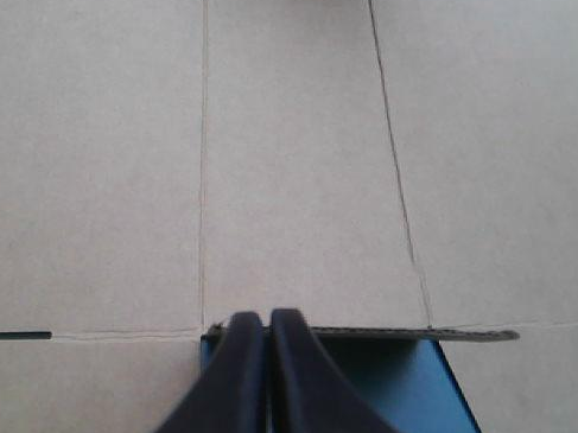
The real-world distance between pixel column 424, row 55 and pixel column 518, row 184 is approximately 0.090 m.
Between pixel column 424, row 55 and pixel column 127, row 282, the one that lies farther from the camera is pixel column 424, row 55.
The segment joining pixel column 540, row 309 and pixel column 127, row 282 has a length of 0.187 m.
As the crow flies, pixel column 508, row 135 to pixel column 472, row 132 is 0.020 m.
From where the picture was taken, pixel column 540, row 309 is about 0.280 m away.
